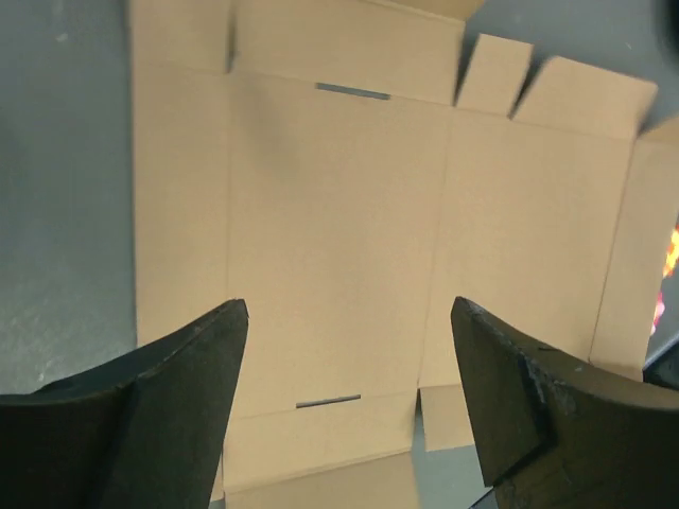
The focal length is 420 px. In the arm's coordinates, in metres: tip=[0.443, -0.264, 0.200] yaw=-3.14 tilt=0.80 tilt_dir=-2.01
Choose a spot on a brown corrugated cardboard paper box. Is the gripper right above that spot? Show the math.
Brown corrugated cardboard paper box: at (316, 185)
Spot straight below the gripper: (256, 247)
Offset right in the image ≈ 0.046 m
Offset up in the image ≈ 0.045 m
Image right, in the arm's axes = (cos(yaw), sin(yaw)) = (cos(-3.14), sin(-3.14)) = (-1.000, -0.002)
Image up, in the arm's axes = (-sin(yaw), cos(yaw)) = (0.002, -1.000)
Move = offset right · image right + offset up · image up = 0.046 · (-1.000, -0.002) + 0.045 · (0.002, -1.000) = (-0.046, -0.045) m
New position = tip + move = (0.443, -0.264) + (-0.046, -0.045) = (0.397, -0.309) m
Length of the move = √((-0.046)² + (-0.045)²) = 0.064 m
Lined up (within 0.02 m)? 0.064 ≥ 0.02, so no
